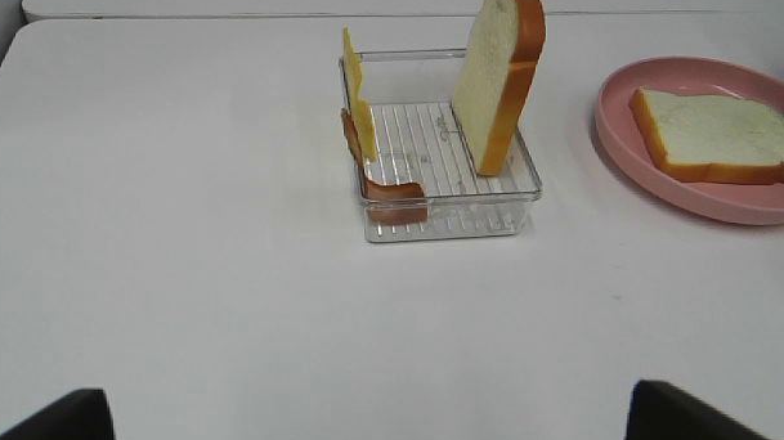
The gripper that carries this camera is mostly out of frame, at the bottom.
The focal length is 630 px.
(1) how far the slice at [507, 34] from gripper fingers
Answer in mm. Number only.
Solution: 409
